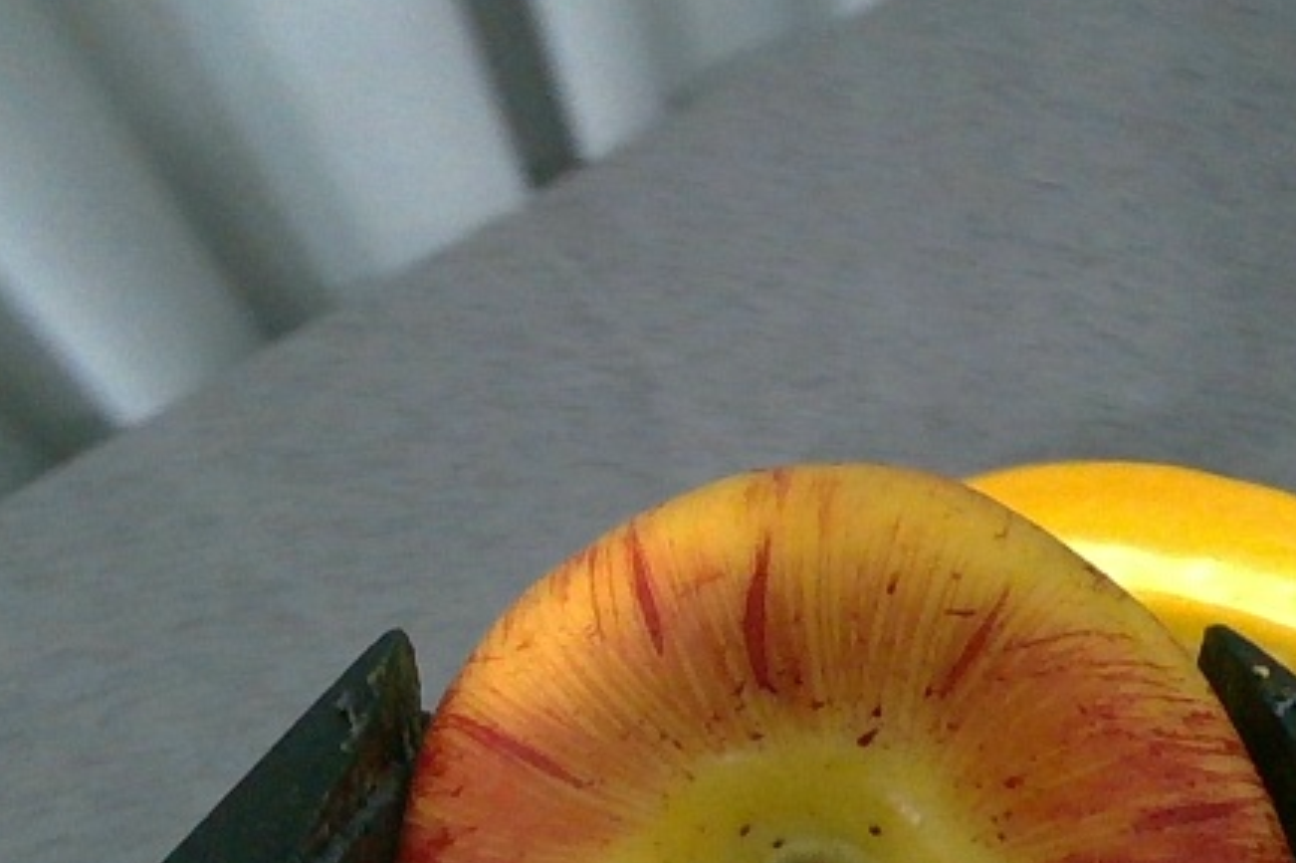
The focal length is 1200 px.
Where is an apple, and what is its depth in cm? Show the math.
Location: (828, 792)
Edges: (413, 780), (1258, 780)
Span in pixels = 1258 − 413 = 845 px
Physical span ≈ 5.7 cm
Depth = focal length × physical span / span in pixels = 1200 × 5.7 / 845 = 8.1 cm
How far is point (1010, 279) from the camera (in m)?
0.34
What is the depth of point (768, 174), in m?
0.39
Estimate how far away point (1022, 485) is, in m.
0.25
